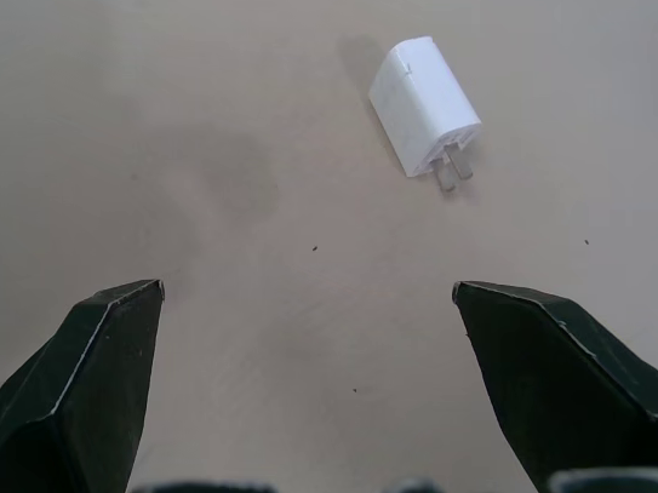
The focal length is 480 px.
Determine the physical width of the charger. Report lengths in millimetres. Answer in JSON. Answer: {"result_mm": 33}
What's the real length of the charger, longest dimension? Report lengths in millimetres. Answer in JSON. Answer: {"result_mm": 58}
